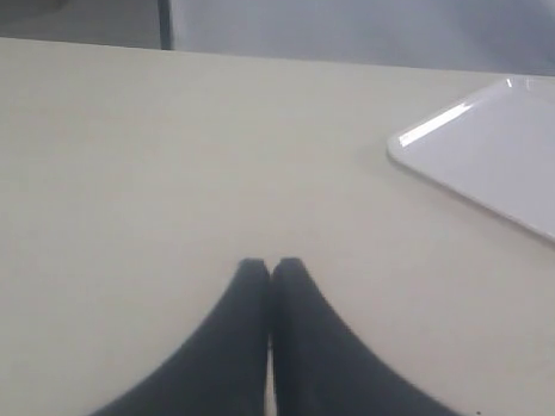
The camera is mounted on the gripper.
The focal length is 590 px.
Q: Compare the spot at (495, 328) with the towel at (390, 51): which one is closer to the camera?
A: Not in this picture
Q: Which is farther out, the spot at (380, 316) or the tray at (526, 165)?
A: tray at (526, 165)
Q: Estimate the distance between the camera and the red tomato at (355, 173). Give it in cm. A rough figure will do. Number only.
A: Not visible
